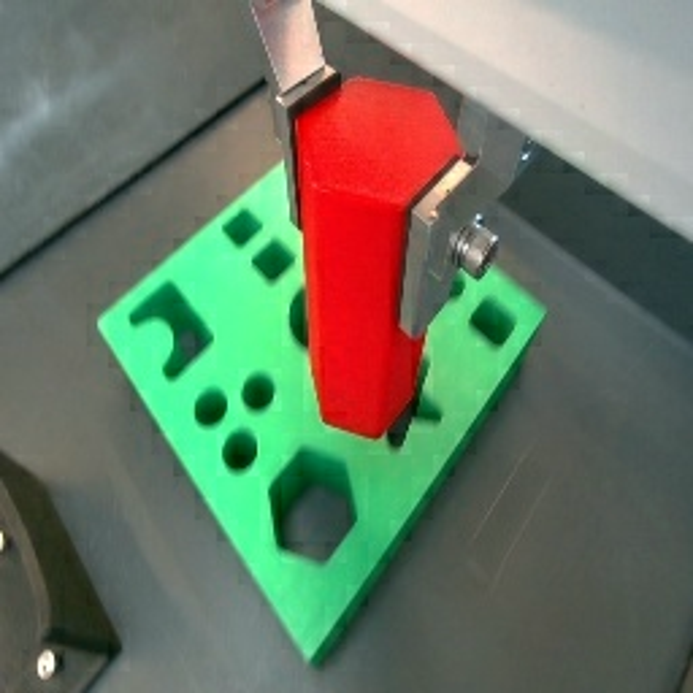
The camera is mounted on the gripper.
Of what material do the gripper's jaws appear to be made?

The gripper's jaws appear to be made mainly of metal.

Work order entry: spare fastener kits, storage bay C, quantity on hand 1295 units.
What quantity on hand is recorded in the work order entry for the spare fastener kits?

1295 units

Measure how far the red peg at (358,258) and the point at (55,453) are from each other.

0.307m

Say which is nearer to the lens: the red peg at (358,258) or the point at (96,615).

the red peg at (358,258)

Please report the distance between the lens and the point at (307,353).

0.291m

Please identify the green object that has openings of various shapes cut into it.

A shape-sorting board

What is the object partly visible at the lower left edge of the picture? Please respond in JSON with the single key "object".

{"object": "dark part with a curved edge and metal screws"}

